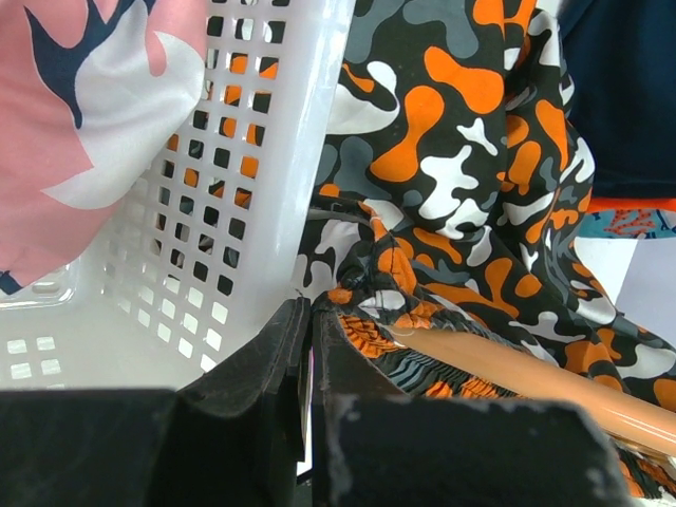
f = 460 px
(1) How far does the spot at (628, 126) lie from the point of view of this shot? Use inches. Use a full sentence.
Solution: The spot at (628, 126) sits 13.8 in from the camera.
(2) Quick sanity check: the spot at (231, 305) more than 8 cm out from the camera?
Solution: Yes.
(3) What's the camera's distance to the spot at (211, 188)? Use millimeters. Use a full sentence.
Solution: In camera coordinates, the spot at (211, 188) has a depth of 160 mm.
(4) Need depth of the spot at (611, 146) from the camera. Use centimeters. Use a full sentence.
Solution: The distance from the camera to the spot at (611, 146) is 36.1 cm.
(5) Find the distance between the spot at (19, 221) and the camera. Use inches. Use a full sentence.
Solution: The spot at (19, 221) is at a depth of 5.0 in.
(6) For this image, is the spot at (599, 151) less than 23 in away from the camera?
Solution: Yes.
